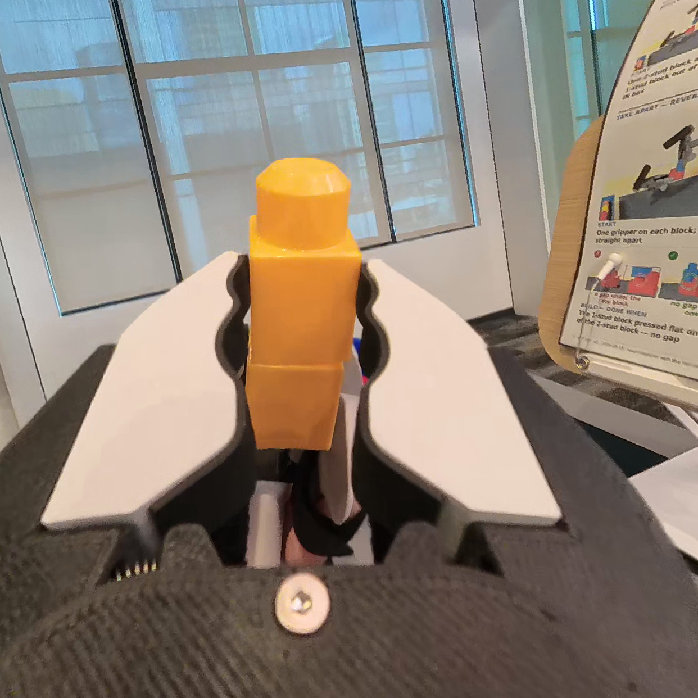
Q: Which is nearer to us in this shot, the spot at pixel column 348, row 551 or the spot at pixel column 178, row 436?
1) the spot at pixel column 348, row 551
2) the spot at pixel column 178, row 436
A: 2
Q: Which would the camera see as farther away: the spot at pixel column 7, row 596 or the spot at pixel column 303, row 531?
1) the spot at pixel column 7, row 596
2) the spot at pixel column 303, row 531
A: 2
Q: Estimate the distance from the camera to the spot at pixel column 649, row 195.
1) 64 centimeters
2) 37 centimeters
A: 2
